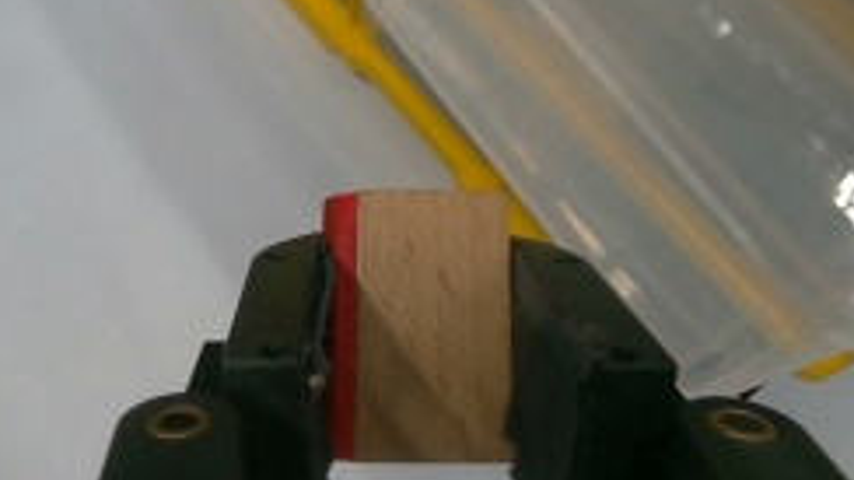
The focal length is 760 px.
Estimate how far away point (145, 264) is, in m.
0.382
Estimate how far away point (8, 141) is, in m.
0.409
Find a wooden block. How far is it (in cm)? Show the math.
Pixel: (418, 243)
Edge pixels: (418, 194), (418, 460)
Size in pixels = 460 − 194 = 266 px
Real size ≈ 3.3 cm
Distance = focal length × real size / size in pixels = 760 × 3.3 / 266 = 9.4 cm
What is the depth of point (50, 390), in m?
0.359
